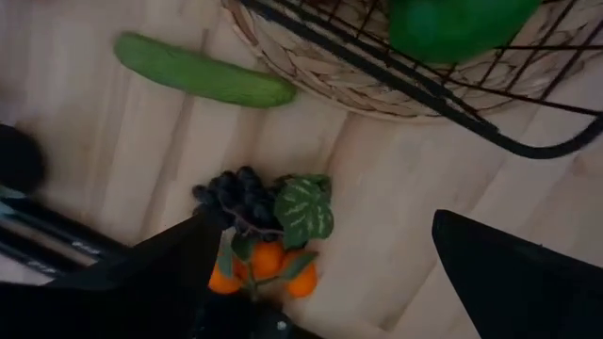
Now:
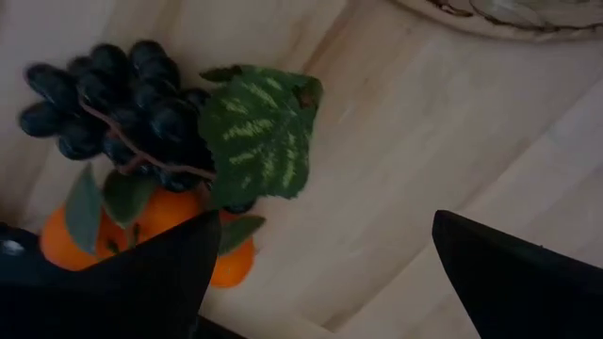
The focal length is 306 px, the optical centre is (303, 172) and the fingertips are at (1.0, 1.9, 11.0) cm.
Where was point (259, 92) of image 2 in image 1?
[300, 188]
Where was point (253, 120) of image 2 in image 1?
[299, 203]
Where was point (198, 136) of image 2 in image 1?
[273, 215]
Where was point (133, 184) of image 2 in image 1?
[248, 241]
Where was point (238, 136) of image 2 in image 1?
[292, 212]
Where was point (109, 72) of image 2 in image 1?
[229, 186]
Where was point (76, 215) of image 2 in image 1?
[222, 263]
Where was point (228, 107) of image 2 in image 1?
[286, 199]
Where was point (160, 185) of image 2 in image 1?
[260, 239]
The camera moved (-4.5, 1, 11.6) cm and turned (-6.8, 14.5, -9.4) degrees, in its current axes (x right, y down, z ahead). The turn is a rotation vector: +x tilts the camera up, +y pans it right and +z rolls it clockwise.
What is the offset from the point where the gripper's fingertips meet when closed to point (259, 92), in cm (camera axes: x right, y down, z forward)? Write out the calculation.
Same point in image 1: (300, 188)
Lens distortion: small
Without the rotation = (300, 188) rotated by (6.8, -14.5, 9.4) degrees = (221, 144)
Disparity in y = 144 − 92 = 52 px
Pixels from centre = 144 − 172 = -28 px
Depth = (focal length × move down − pixels from centre × move ahead) / disparity = (306 × 1 − (-28) × 11.6) / 52 = (306 − (-324.8)) / 52 = 630.8 / 52 = 12.1 cm
Right of the camera = (x − centre x) × depth / focal length = (259 − 303) × 12.1 / 306 = -1.7 cm
Down from the camera = (y − centre y) × depth / focal length = (92 − 172) × 12.1 / 306 = -3.2 cm
From the fingertips = (right, down, depth) − fingertips = (-1.7, -3.2, 12.1) − (1.0, 1.9, 11.0) = (-2.7, -5.1, 1.1) cm
Would the fingertips close on that exact spot? no
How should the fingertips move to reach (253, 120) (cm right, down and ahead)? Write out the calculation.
Same point in image 1: (299, 203)
Lens distortion: small
Without the rotation = (299, 203) rotated by (6.8, -14.5, 9.4) degrees = (218, 159)
Disparity in y = 159 − 120 = 39 px
Pixels from centre = 159 − 172 = -13 px
Depth = (focal length × move down − pixels from centre × move ahead) / disparity = (306 × 1 − (-13) × 11.6) / 39 = (306 − (-150.8)) / 39 = 456.8 / 39 = 11.7 cm
Right of the camera = (x − centre x) × depth / focal length = (253 − 303) × 11.7 / 306 = -1.9 cm
Down from the camera = (y − centre y) × depth / focal length = (120 − 172) × 11.7 / 306 = -2.0 cm
From the fingertips = (right, down, depth) − fingertips = (-1.9, -2.0, 11.7) − (1.0, 1.9, 11.0) = (-2.9, -3.9, 0.7) cm
Would the fingertips close on that exact spot? no
